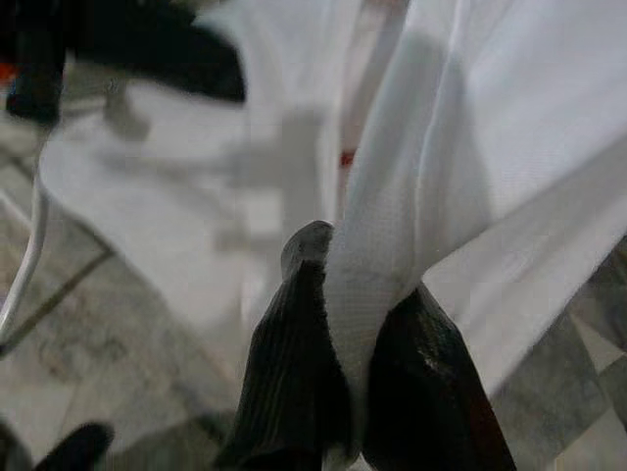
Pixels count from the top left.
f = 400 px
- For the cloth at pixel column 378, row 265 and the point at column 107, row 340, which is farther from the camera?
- The more distant is the point at column 107, row 340.
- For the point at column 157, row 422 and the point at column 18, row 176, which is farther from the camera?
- The more distant is the point at column 18, row 176.
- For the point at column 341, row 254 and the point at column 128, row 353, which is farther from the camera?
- The more distant is the point at column 128, row 353.
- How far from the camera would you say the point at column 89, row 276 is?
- About 825 millimeters from the camera.
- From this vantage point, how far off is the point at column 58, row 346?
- 741 millimeters or so.
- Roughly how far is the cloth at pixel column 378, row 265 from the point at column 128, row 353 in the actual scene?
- ~808 millimeters
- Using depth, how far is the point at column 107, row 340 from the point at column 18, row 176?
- It comes to 501 millimeters.
